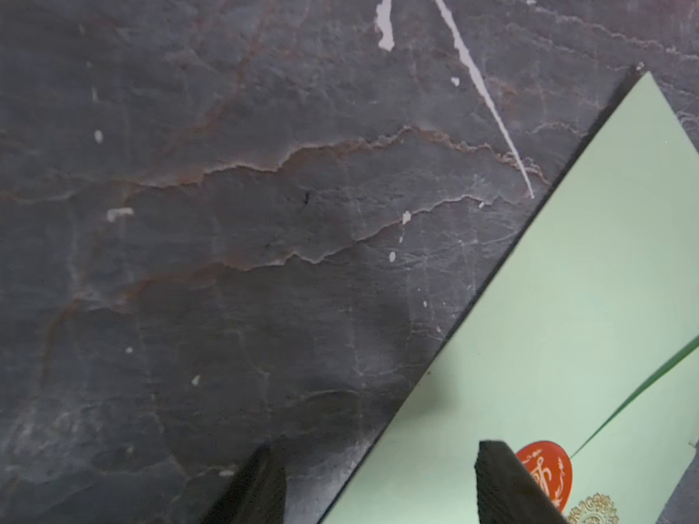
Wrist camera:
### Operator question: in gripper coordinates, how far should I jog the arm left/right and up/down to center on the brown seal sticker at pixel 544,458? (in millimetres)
The in-plane displacement from the gripper axis to the brown seal sticker at pixel 544,458 amounts to 50 mm to the right and 23 mm down.

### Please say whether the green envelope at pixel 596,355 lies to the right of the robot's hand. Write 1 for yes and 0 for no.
1

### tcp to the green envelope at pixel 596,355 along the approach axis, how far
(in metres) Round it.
0.04 m more.

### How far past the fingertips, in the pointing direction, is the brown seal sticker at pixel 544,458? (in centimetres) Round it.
2 cm along the approach axis.

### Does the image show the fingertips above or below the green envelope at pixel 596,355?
The fingertips appear below the green envelope at pixel 596,355 in the image.

